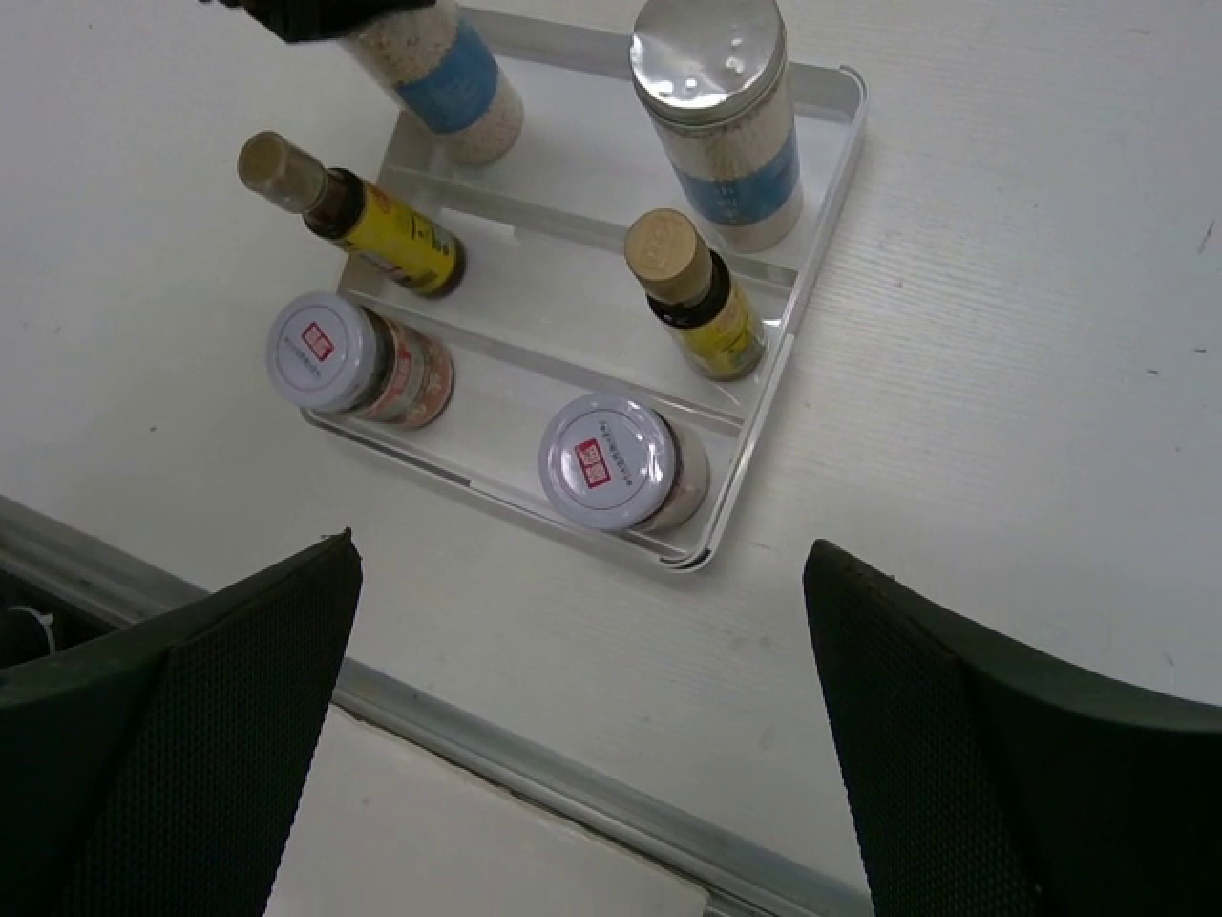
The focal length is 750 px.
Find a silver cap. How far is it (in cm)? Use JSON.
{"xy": [711, 56], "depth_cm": 27.3}
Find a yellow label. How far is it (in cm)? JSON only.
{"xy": [396, 237], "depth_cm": 40.3}
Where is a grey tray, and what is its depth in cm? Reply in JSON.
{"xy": [548, 323], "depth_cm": 44.9}
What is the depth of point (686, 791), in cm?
41.7
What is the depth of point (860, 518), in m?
0.397
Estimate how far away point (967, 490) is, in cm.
38.3
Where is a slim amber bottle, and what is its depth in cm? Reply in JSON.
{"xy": [346, 211], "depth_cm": 36.8}
